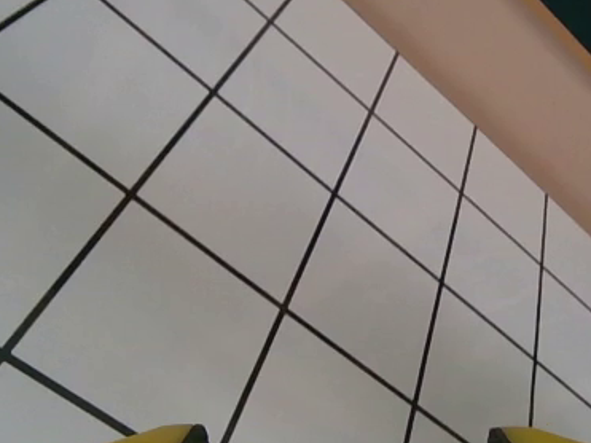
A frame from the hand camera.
How far does the camera sit from the surface at (360, 429) in cm? A rough figure will do. Answer in a sentence.
The surface at (360, 429) sits about 33 centimeters away.
how far the surface at (225, 402) from the surface at (214, 295)
Report lengths in cm. A rough figure will do. Tell me briefly.
Best guess: 5 centimeters.
Report the depth value at the surface at (579, 85). Report lengths in cm. A rough figure will do. Tell me briefly.
Around 53 centimeters.
